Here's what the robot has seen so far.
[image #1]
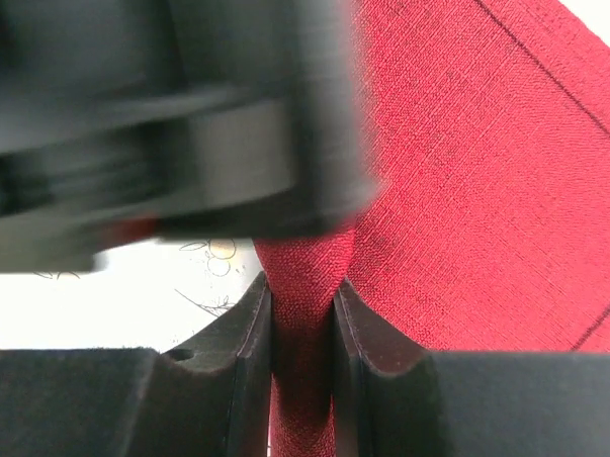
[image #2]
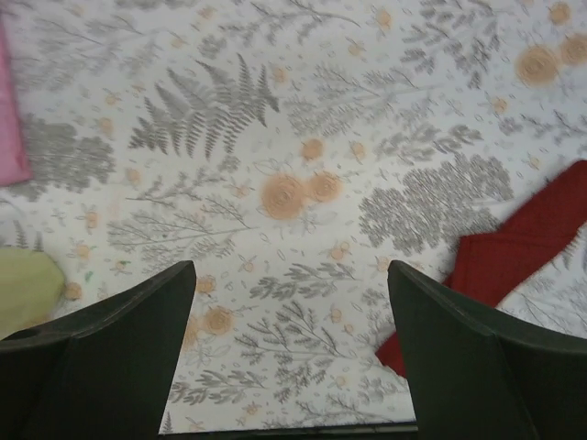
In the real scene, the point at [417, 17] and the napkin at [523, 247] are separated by 25 centimetres, point to point.
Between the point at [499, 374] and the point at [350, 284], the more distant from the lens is the point at [350, 284].
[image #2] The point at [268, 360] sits 37 centimetres from the camera.
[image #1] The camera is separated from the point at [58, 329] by 16 centimetres.
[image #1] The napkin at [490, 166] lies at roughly 15 centimetres from the camera.
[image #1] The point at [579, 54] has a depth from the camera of 15 centimetres.
